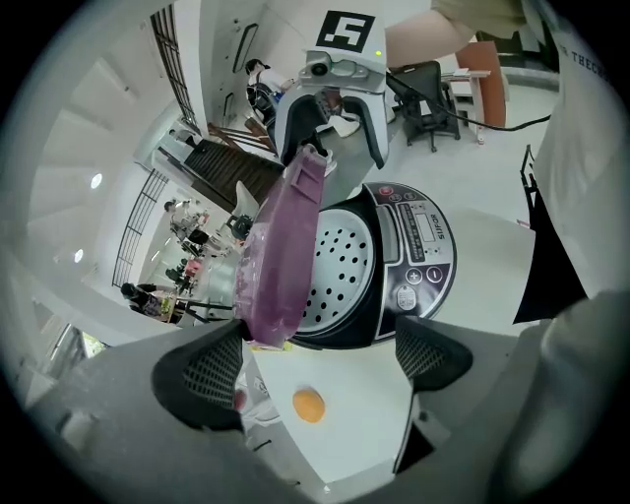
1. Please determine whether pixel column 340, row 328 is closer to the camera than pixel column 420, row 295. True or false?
False
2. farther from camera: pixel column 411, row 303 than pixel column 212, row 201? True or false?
False
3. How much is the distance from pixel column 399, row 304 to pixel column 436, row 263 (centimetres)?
5.5
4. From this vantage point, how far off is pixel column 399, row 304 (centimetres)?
11.9
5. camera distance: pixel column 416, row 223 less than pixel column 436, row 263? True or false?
False
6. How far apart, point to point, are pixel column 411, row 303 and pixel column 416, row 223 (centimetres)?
8.8
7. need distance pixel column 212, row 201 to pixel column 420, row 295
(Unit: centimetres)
270.7
